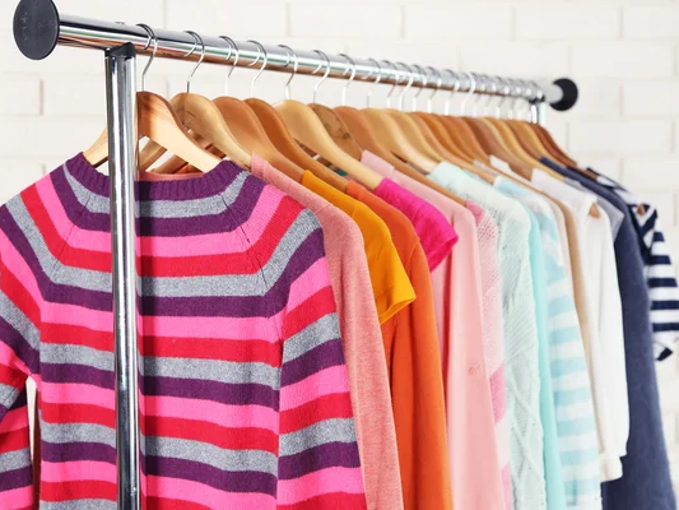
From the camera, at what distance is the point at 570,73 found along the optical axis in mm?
2147

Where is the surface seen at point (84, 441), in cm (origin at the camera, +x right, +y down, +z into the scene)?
(-31, 23, 112)

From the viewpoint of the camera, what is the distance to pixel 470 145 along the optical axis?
1.61 meters

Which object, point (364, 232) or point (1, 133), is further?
point (1, 133)

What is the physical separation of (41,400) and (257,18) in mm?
1124

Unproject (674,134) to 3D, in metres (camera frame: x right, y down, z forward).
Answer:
(0.79, -0.28, 2.19)

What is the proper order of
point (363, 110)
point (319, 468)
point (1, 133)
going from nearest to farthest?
point (319, 468) → point (363, 110) → point (1, 133)

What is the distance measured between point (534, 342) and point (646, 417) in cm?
40

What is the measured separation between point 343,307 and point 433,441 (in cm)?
24

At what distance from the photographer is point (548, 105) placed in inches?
84.6

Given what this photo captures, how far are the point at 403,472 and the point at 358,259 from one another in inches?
12.5

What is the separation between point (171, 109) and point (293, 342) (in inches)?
12.0

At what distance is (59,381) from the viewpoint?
1.12m

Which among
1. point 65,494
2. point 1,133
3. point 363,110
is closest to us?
point 65,494

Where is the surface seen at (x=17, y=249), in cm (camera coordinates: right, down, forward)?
(-39, -1, 113)

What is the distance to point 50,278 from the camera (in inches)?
43.4

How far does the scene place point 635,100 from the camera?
2176 millimetres

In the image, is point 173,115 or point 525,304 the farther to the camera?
point 525,304

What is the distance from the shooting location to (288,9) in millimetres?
2006

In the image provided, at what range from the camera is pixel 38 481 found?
4.06 feet

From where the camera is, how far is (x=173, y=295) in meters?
1.05

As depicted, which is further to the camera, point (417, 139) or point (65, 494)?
point (417, 139)

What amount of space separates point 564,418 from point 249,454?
577 mm
